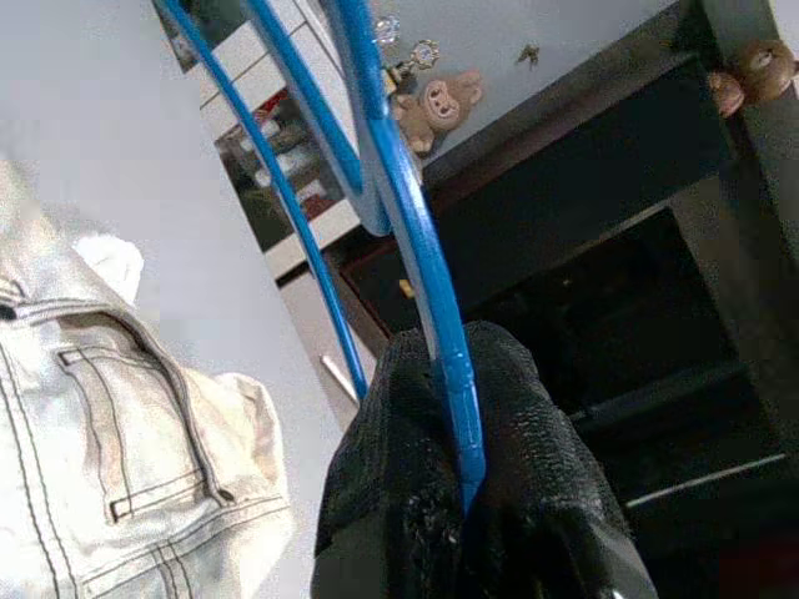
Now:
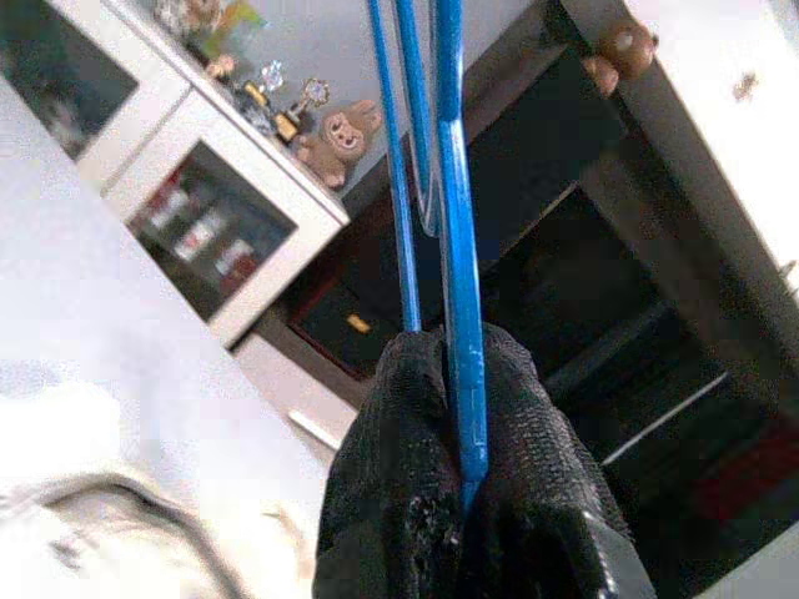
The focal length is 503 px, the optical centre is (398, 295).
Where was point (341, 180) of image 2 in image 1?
[427, 147]
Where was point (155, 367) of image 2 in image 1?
[196, 256]
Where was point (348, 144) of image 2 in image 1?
[443, 112]
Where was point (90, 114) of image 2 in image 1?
[212, 32]
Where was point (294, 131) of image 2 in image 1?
[393, 89]
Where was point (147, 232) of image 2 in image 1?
[234, 153]
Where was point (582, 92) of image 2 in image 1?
[697, 108]
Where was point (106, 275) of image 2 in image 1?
[178, 167]
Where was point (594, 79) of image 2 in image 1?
[714, 96]
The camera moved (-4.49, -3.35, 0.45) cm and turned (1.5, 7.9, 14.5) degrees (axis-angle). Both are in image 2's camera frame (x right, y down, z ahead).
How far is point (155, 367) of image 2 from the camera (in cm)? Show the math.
In image 1: (196, 256)
Lens distortion: small
Corrected for the turn = (196, 256) rotated by (-1.5, -7.9, -14.5) degrees = (109, 331)
Disparity in x = 109 - 155 = -46 px
Pixels from centre = 109 - 398 = -289 px
Depth = (focal length × move right - pixels from centre × move ahead) / disparity = (503 × (-4.49) - (-289) × 0.45) / (-46) = (-2258.47 - (-130.05)) / (-46) = -2128.42 / (-46) = 46.3 cm
